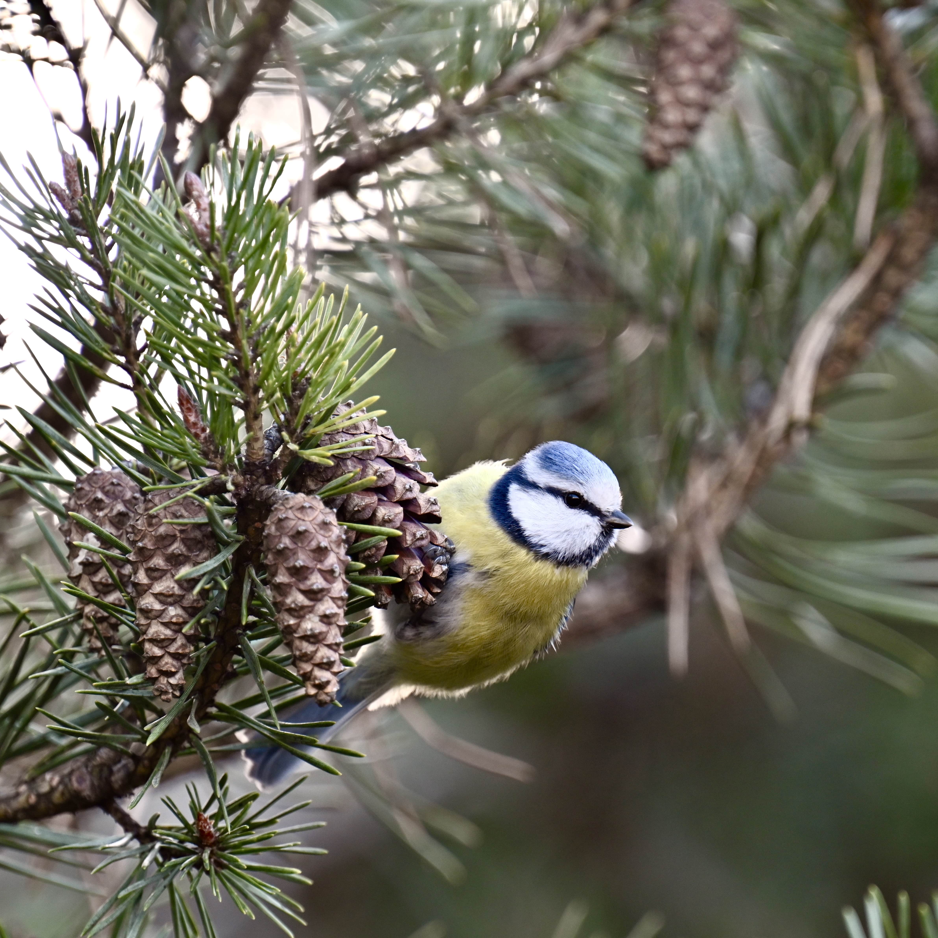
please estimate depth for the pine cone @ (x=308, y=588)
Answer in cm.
36.1 cm
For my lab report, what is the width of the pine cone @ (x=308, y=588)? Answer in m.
0.017 m
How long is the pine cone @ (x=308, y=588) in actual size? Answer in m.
0.048 m
